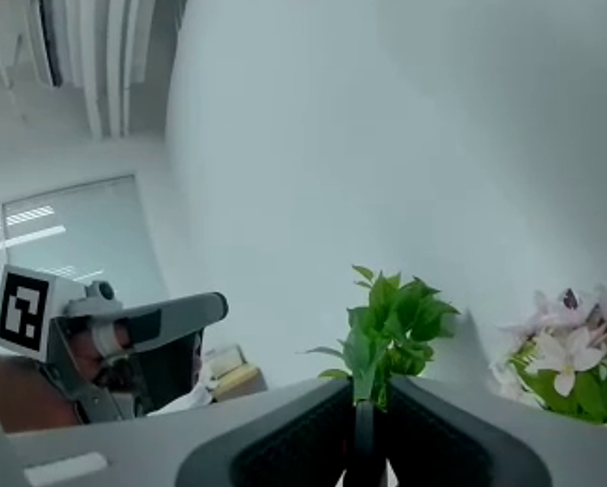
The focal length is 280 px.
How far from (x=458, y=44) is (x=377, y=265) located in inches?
15.70

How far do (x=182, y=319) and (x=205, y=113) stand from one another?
1209 millimetres

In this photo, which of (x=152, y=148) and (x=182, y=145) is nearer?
(x=182, y=145)

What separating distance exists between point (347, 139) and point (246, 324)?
123.1 cm

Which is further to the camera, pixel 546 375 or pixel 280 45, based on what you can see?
pixel 280 45

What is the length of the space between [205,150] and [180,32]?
80.6 cm

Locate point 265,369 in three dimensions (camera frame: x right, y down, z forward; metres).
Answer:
(-0.229, 0.686, 1.506)

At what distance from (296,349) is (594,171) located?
998 millimetres

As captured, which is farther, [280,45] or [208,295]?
[280,45]

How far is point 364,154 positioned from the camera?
0.484 metres

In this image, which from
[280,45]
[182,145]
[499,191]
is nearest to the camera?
[499,191]

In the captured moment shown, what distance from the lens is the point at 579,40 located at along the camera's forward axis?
0.543 feet

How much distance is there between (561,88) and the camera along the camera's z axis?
201mm

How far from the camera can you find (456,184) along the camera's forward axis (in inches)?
13.74

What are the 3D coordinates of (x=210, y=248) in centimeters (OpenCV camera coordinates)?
(-53.0, 2.7, 163.9)

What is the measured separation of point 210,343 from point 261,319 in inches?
42.98

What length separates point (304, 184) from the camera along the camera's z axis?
0.671 meters

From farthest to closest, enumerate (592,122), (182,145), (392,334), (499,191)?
(182,145)
(392,334)
(499,191)
(592,122)

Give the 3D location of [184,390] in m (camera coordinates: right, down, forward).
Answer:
(-0.120, 0.140, 0.259)

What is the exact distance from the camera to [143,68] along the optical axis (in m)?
1.770

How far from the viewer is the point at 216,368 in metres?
1.741

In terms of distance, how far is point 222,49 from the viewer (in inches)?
36.42

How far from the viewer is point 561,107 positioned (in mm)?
207
